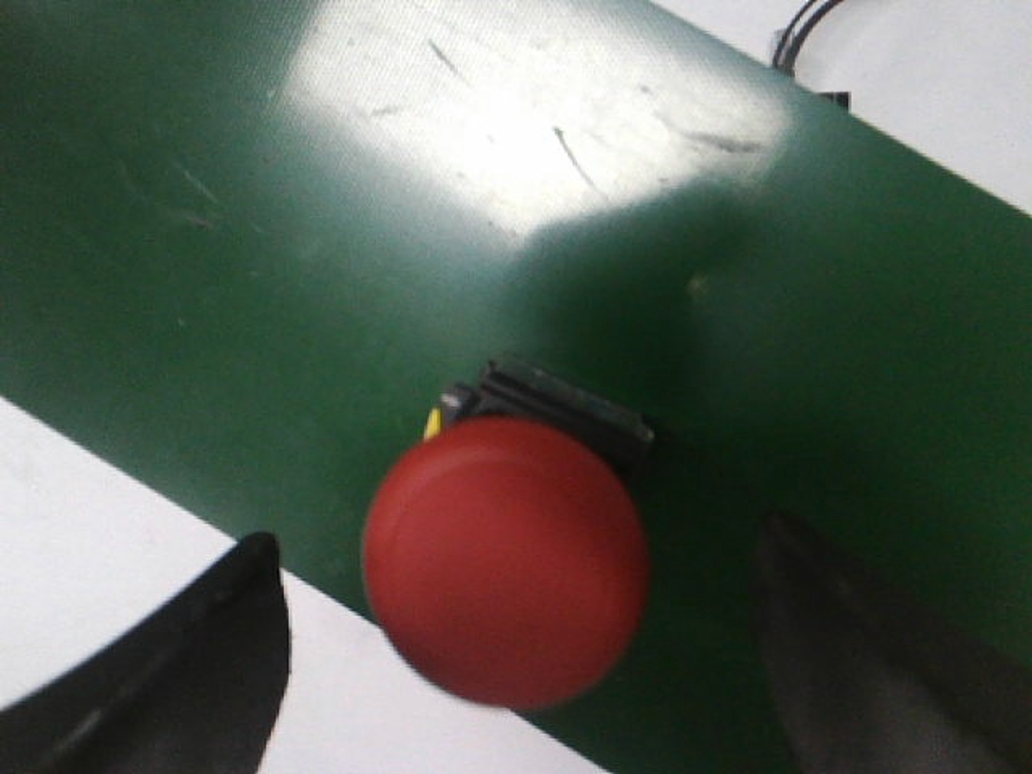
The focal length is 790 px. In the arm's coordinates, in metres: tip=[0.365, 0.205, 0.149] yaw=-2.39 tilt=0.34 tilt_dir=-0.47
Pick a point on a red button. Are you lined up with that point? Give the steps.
Red button: at (507, 555)
Going straight down, the gripper lands at: (526, 584)
Error right in the picture ≈ 0.000 m
Error up in the picture ≈ 0.008 m
Picture right, in the arm's axes = (cos(yaw), sin(yaw)) = (cos(-2.39), sin(-2.39)) = (-0.731, -0.683)
Picture up, in the arm's axes = (-sin(yaw), cos(yaw)) = (0.683, -0.731)
Move = error right × picture right + error up × picture up = 0.000 × (-0.731, -0.683) + 0.008 × (0.683, -0.731) = (0.005, -0.006) m
Target = tip + move = (0.365, 0.205) + (0.005, -0.006) = (0.370, 0.199) m
Distance to move = √(0.005² + (-0.006)²) = 0.008 m
Lined up (within 0.02 m)? 0.008 < 0.02, so yes
